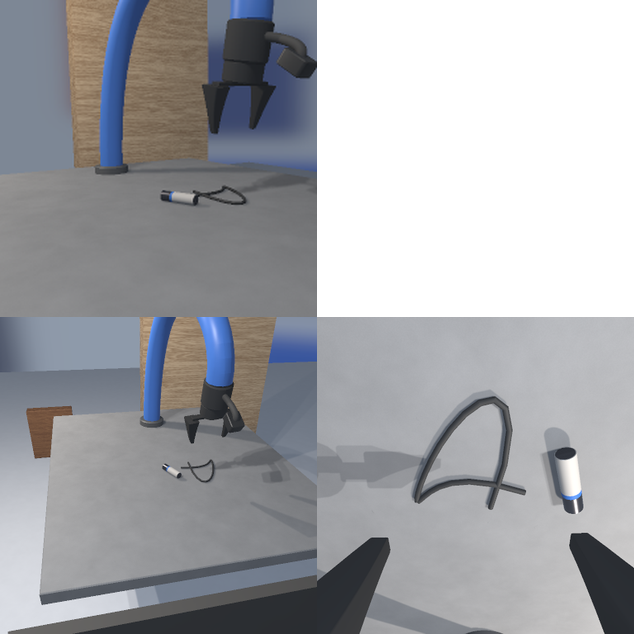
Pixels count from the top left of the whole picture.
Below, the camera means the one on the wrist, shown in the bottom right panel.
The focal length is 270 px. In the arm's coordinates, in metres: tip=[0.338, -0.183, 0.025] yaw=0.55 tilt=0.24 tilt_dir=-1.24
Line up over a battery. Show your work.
Battery: pixel (569, 479)
Spot straight below the gripper: (486, 423)
Gap right in the image ≈ 0.071 m
Gap up in the image ≈ -0.043 m
Image right, in the arm's axes = (cos(yaw), sin(yaw)) = (cos(0.55), sin(0.55)) = (0.853, 0.523)
Image up, in the arm's axes = (-sin(yaw), cos(yaw)) = (-0.523, 0.853)
Move = gap right · image right + gap up · image up = 0.071 · (0.853, 0.523) + (-0.043) · (-0.523, 0.853) = (0.083, 0.000) m
New position = tip + move = (0.338, -0.183) + (0.083, 0.000) = (0.421, -0.183) m
Distance to move = √(0.083² + 0.000²) = 0.083 m
Lined up before the move (within 0.02 m)? 0.083 ≥ 0.02, so no
